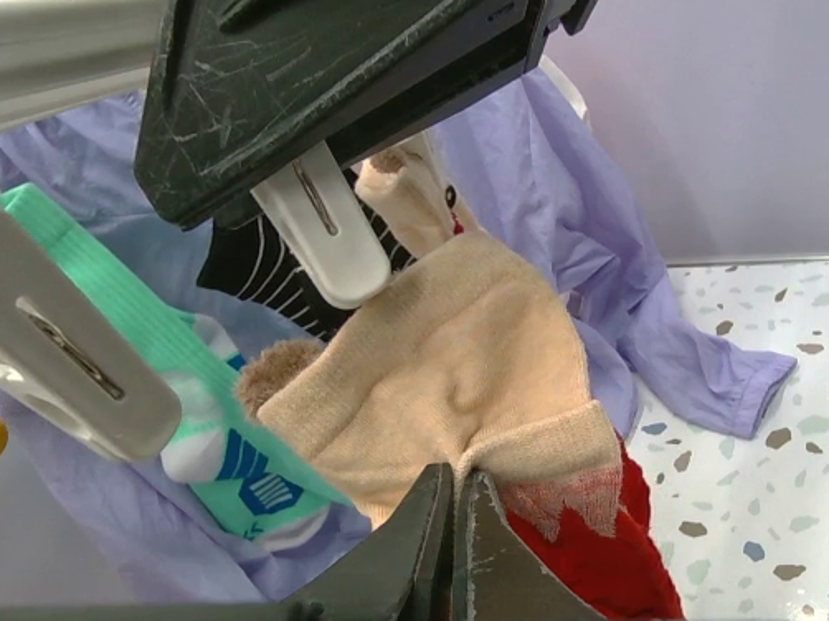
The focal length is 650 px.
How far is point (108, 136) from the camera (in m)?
0.405
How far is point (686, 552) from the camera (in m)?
0.461
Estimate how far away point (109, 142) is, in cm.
40.6
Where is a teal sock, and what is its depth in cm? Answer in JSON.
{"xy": [258, 488], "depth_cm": 51.6}
